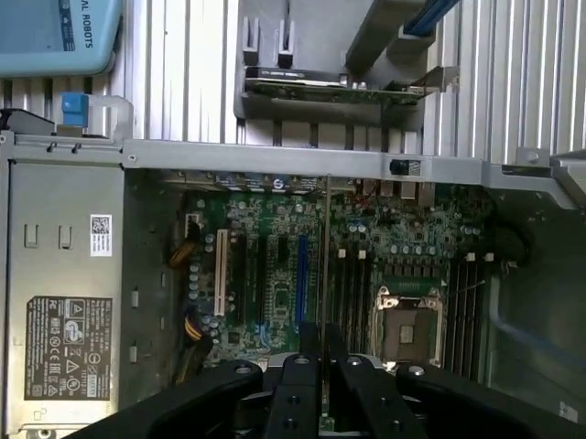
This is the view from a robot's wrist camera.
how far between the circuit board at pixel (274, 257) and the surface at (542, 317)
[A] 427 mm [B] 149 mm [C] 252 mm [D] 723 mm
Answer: [C] 252 mm
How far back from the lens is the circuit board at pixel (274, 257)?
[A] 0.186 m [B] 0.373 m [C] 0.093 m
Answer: [B] 0.373 m
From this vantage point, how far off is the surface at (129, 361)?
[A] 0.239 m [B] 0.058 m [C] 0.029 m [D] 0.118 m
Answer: [A] 0.239 m
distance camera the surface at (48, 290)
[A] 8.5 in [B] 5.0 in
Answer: [A] 8.5 in
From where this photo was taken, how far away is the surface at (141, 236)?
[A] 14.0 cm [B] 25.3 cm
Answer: [B] 25.3 cm
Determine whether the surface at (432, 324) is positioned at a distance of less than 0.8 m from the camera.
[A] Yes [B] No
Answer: [A] Yes
